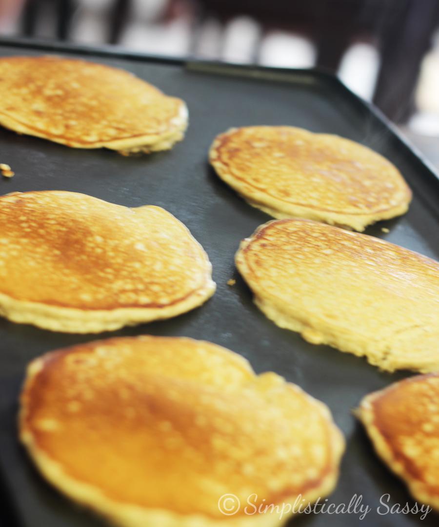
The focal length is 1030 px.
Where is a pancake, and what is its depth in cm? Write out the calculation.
Location: (309, 175)
Opposite edges: (211, 151), (409, 199)
Apparent size = sqrt((409 - 211)^2 + (199 - 151)^2) = 204 px
True size ≈ 11.0 cm
Depth = focal length * true size / apparent size = 1030 * 11.0 / 204 = 55.5 cm
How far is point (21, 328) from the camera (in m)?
0.43
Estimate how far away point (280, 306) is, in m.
0.46
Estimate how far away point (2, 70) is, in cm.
58.0
